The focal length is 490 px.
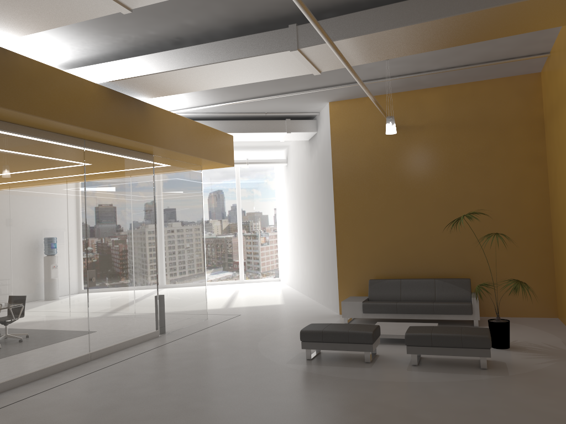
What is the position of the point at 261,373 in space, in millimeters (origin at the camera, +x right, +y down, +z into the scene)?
(-266, 2025, 6138)

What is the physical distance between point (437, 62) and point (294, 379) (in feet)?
18.6

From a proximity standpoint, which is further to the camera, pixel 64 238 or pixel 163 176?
pixel 163 176

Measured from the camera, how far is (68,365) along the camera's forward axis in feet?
22.3

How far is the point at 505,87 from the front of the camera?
9231 millimetres

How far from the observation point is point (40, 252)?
255 inches

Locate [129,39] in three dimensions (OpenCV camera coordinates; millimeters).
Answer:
(-2109, -2374, 6738)

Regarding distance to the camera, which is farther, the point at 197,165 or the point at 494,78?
the point at 197,165

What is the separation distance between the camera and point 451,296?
9.00 metres

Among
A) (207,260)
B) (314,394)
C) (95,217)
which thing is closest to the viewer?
(314,394)

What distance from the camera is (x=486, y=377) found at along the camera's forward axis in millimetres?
5552

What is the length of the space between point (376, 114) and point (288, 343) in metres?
5.06

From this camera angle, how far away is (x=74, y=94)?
6538 mm

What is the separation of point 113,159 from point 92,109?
125cm

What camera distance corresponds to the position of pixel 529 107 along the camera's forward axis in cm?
908

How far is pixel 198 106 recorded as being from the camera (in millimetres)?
10347

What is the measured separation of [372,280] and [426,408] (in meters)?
5.00

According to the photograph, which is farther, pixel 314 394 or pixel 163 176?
pixel 163 176

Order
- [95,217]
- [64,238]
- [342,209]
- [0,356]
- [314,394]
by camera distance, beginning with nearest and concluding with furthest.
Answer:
[314,394], [0,356], [64,238], [95,217], [342,209]

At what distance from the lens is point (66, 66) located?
7653mm

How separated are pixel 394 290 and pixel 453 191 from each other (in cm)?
225

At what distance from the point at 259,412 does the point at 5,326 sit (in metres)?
3.39

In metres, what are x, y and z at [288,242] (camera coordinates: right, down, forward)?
(0.19, 0.99, 16.06)
